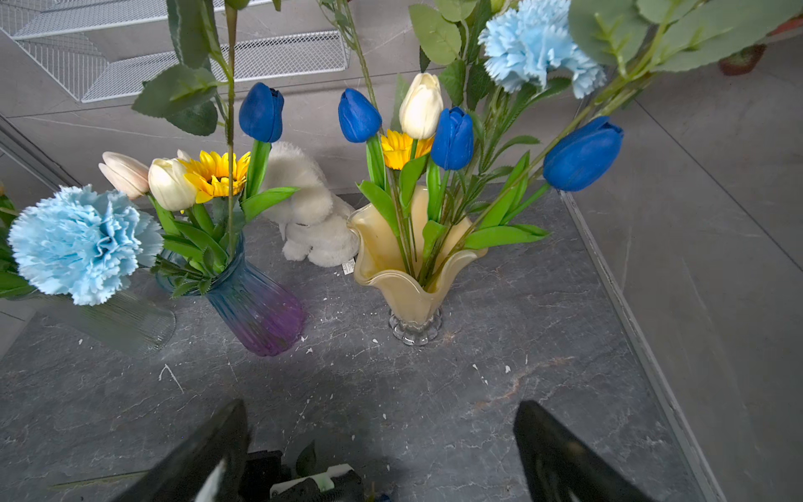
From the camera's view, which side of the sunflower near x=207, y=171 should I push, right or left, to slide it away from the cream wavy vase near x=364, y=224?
Right.
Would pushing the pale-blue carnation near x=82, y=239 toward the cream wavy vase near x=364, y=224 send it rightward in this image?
Yes.
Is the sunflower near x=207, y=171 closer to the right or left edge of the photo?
Left.
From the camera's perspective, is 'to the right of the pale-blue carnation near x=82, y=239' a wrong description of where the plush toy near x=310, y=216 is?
No.
